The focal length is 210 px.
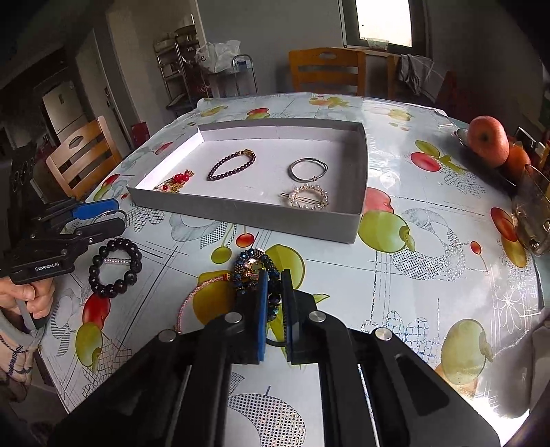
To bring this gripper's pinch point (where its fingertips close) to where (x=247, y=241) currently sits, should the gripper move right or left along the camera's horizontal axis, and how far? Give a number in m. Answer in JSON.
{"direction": "left", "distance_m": 0.024}

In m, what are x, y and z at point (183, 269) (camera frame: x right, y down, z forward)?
(-0.084, 0.041, 0.184)

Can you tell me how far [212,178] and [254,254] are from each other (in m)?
0.14

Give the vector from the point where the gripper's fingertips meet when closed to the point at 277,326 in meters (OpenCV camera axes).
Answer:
(0.002, 0.035, 0.009)

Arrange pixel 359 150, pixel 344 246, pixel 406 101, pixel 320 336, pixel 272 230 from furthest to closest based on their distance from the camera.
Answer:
pixel 406 101 → pixel 359 150 → pixel 272 230 → pixel 344 246 → pixel 320 336

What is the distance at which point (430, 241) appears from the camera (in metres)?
0.16

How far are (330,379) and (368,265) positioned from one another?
0.13m

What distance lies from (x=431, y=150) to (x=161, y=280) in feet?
1.40

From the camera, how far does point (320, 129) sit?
0.958 ft

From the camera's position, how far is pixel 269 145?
314 millimetres

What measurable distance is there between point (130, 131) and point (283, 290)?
9.505 ft

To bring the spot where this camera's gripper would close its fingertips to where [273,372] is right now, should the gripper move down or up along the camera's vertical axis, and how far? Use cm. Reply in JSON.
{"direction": "down", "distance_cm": 6.1}

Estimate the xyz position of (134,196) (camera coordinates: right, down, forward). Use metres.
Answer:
(-0.190, -0.040, 0.247)

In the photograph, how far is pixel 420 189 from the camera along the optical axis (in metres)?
0.21

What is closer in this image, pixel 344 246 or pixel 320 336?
pixel 320 336

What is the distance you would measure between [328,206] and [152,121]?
102.40 inches

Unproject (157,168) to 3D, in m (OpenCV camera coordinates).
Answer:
(-0.183, -0.092, 0.294)

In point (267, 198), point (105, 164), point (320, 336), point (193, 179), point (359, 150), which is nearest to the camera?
point (320, 336)

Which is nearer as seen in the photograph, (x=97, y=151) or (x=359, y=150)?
(x=359, y=150)

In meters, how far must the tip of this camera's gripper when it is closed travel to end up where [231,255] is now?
0.07

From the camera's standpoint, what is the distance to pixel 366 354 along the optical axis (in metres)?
0.06

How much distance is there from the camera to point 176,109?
86.32 inches

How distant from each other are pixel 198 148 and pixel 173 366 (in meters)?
0.38

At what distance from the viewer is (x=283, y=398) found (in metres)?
0.10

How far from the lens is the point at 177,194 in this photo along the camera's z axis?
20.4 cm

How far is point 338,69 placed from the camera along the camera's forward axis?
91.6cm

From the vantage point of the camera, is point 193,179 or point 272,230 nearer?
point 272,230
